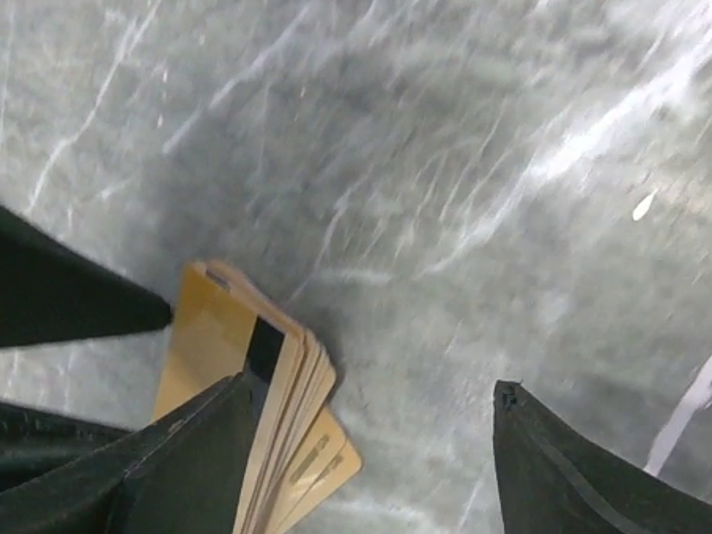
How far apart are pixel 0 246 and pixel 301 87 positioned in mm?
102

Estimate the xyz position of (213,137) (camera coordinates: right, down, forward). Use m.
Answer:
(-0.048, -0.043, 0.237)

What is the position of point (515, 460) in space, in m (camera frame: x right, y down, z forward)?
(0.027, 0.033, 0.113)

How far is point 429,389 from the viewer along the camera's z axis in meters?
0.186

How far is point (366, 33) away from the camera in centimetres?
19.4

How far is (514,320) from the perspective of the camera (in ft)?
0.555

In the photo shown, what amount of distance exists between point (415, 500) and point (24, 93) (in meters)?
0.250

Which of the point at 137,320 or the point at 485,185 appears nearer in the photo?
the point at 485,185

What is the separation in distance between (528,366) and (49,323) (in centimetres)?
16.0

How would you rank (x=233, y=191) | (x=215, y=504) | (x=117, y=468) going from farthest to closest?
(x=233, y=191), (x=215, y=504), (x=117, y=468)

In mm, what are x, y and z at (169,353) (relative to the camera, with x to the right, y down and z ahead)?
(-65, 30, 240)

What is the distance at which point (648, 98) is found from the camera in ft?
0.481

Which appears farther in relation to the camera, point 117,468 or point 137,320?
point 137,320

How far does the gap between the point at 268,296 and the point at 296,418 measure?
0.135 feet

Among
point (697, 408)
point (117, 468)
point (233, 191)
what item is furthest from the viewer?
point (233, 191)

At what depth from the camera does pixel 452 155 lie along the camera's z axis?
7.02 inches

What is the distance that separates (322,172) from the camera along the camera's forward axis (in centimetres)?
20.7

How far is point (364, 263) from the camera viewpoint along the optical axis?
199mm

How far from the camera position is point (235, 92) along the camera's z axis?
0.229 metres

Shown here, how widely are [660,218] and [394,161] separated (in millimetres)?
73

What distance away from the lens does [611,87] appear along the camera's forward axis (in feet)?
0.497

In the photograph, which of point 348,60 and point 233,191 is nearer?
point 348,60

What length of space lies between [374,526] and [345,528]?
0.012 metres
